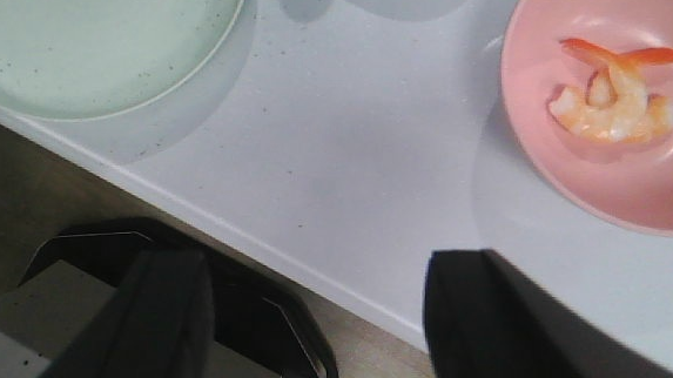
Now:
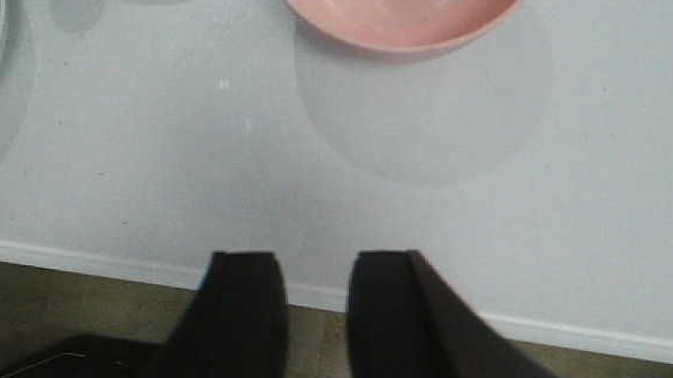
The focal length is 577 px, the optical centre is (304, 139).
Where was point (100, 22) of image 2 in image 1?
[324, 19]
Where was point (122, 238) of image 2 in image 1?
[292, 238]
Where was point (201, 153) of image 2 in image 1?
[385, 181]
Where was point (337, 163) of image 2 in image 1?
[516, 238]
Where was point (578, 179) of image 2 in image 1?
out of view
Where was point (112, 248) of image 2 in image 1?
[280, 243]
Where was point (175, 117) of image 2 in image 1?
[370, 138]
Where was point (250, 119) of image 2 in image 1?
[442, 164]
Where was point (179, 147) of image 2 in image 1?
[366, 168]
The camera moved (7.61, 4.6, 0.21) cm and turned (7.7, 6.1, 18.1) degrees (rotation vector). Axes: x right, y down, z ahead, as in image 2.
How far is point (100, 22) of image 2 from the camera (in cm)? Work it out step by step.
Match in image 1: (324, 19)
Lens distortion: small
With the camera's turn undone = (324, 19) rotated by (-7.7, -6.1, -18.1) degrees = (238, 106)
Parallax in x = 238 - 100 = 138 px
Pixels from centre = 238 - 304 = -66 px
Depth = (focal length * move right - pixels from centre * move ahead) / parallax = (577 * 7.61 - (-66) * 0.21) / 138 = (4390.97 - (-13.86)) / 138 = 4404.83 / 138 = 31.9 cm
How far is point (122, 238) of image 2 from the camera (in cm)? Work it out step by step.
Match in image 1: (292, 238)
Lens distortion: small
With the camera's turn undone = (292, 238) rotated by (-7.7, -6.1, -18.1) degrees = (275, 328)
Parallax in x = 275 - 122 = 153 px
Pixels from centre = 275 - 304 = -29 px
Depth = (focal length * move right - pixels from centre * move ahead) / parallax = (577 * 7.61 - (-29) * 0.21) / 153 = (4390.97 - (-6.09)) / 153 = 4397.06 / 153 = 28.7 cm
